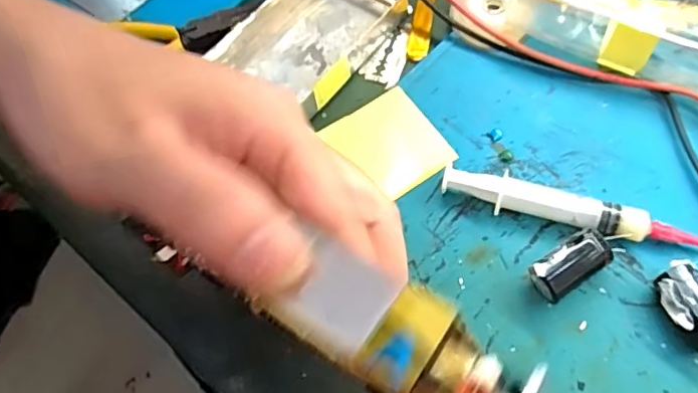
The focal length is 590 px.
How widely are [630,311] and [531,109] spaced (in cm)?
10.6

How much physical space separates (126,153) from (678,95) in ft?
0.800

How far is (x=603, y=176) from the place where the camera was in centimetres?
25.7

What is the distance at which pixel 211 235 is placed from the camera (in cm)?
14.9

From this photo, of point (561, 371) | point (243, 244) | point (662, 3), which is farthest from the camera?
point (662, 3)

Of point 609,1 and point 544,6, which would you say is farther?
point 544,6

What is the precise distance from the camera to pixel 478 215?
260mm

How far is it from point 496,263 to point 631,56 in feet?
0.386

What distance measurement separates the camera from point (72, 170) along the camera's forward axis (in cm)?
17.2

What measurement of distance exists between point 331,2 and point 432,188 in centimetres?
13.4

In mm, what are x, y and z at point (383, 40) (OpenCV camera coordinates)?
(20, -85, 315)

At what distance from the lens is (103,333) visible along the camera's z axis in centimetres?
110.6

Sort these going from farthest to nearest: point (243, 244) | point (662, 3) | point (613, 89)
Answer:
1. point (613, 89)
2. point (662, 3)
3. point (243, 244)

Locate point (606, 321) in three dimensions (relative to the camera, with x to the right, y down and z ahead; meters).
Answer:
(0.106, 0.051, 0.231)

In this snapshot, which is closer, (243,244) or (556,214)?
(243,244)

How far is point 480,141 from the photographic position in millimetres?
276

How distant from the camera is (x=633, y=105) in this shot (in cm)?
27.1

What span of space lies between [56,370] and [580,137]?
106.5 cm

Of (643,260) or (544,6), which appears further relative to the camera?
(544,6)

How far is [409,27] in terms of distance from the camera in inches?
12.53

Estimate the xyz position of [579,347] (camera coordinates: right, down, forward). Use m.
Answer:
(0.094, 0.061, 0.229)

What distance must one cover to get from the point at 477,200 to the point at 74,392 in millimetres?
997

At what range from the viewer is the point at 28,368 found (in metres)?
1.105
